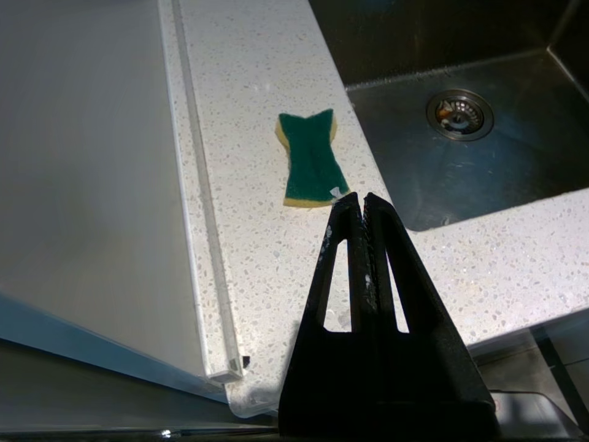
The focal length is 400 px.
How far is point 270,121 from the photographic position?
38.5cm

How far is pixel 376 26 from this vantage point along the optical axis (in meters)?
0.60

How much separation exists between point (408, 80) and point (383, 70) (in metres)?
0.06

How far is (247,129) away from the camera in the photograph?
391mm

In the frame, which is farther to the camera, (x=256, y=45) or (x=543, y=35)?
(x=543, y=35)

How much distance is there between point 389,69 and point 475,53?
166 mm

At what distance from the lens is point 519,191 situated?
1.928 ft

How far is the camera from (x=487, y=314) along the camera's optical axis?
11.45 inches

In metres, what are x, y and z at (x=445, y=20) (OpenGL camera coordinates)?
(0.243, 0.323, -0.624)

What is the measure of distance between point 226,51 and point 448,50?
43.7cm

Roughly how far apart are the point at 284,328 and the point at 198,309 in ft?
0.23

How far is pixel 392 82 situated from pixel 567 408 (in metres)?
0.84

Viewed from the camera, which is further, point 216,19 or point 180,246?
point 216,19

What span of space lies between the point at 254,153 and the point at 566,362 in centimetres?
87.1

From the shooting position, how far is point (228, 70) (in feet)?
1.35

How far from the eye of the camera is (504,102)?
2.197 ft

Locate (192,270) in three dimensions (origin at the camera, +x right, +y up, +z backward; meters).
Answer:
(-0.070, -0.034, -0.280)

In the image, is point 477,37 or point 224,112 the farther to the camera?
point 477,37

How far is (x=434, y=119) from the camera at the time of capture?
66.7 centimetres

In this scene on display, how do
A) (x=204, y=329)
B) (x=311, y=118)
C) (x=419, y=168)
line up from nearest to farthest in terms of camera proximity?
(x=204, y=329), (x=311, y=118), (x=419, y=168)

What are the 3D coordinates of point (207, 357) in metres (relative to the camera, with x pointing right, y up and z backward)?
(-0.054, -0.085, -0.252)

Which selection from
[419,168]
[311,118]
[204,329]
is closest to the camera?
[204,329]

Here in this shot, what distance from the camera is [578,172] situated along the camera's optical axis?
594 millimetres
